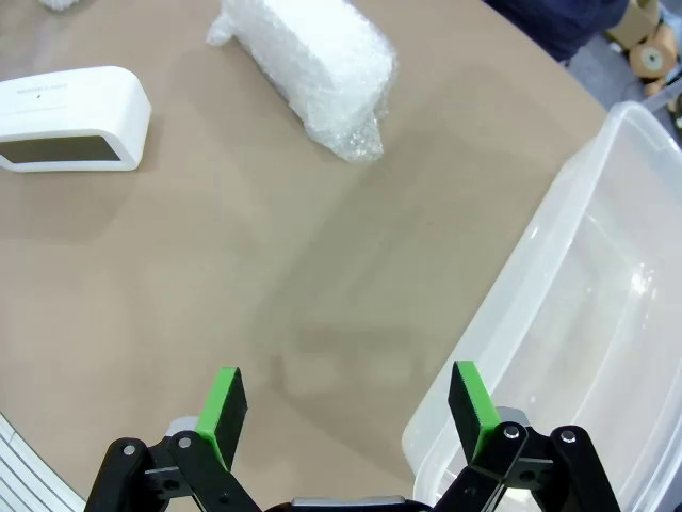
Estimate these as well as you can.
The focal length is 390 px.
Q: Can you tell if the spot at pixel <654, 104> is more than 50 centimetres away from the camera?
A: Yes
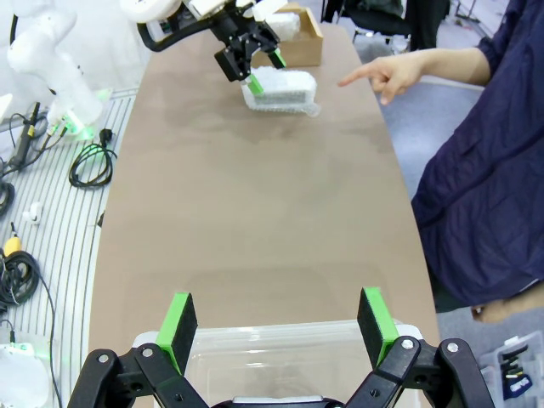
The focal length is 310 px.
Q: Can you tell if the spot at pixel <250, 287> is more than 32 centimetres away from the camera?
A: Yes
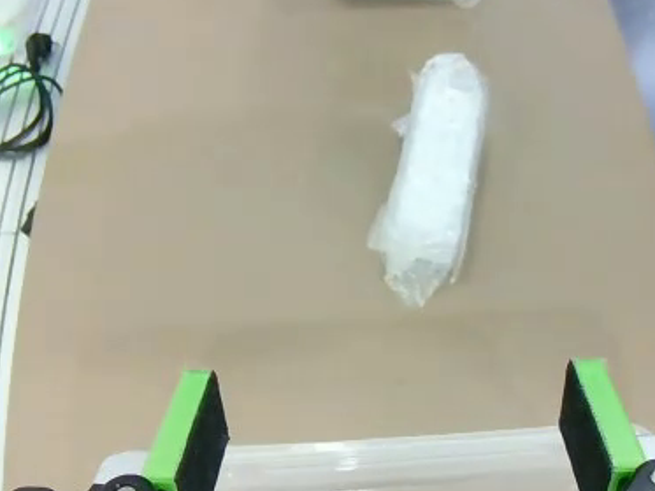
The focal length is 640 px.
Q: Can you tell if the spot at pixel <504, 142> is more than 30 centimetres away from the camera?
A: Yes
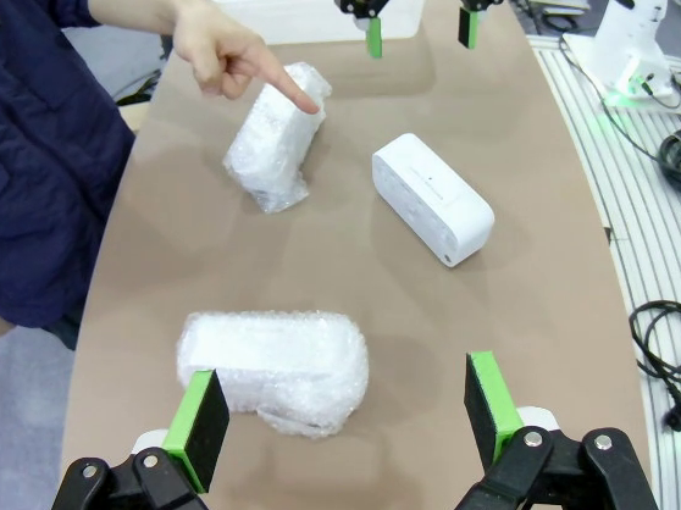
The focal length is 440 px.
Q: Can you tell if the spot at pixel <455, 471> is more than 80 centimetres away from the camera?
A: No
